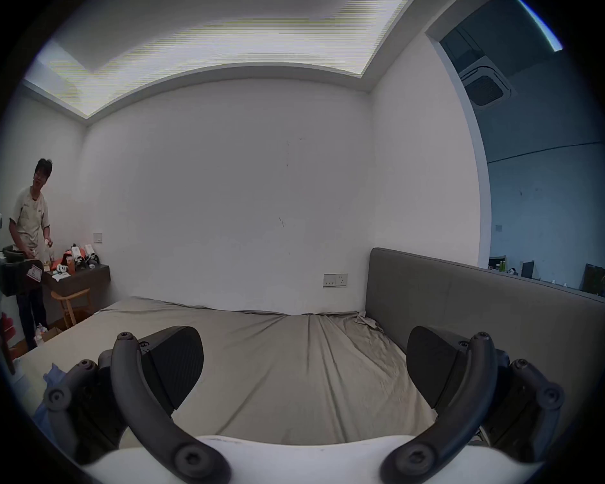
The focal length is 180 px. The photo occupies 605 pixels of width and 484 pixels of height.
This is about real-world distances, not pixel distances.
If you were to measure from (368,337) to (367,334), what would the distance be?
0.03 m

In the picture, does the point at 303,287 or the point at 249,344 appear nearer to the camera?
the point at 249,344

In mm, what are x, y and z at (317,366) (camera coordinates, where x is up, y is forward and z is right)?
(-556, 696, 67)

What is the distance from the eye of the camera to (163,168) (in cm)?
104.4

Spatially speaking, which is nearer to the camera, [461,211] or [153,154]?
[461,211]

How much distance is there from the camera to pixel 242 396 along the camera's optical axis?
1.584 ft

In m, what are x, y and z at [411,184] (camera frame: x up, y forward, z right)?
(0.325, 0.883, 0.615)

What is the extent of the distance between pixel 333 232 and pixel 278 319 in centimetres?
69.9

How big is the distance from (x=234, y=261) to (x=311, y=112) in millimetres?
1213

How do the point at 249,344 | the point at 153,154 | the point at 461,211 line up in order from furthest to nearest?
1. the point at 153,154
2. the point at 249,344
3. the point at 461,211

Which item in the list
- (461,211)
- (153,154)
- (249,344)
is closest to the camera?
(461,211)

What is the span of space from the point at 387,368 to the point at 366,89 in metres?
1.97

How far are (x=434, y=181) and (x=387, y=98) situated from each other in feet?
2.64

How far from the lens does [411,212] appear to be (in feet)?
2.95

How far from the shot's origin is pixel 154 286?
1.10 m

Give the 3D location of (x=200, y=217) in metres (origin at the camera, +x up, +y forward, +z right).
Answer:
(0.166, 1.118, -0.692)

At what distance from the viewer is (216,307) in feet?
3.87

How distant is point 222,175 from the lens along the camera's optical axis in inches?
43.85

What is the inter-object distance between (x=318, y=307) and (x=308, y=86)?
1.73 m

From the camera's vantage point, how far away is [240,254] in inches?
46.19

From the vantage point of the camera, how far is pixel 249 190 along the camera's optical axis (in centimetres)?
114.7

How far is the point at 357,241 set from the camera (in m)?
1.27
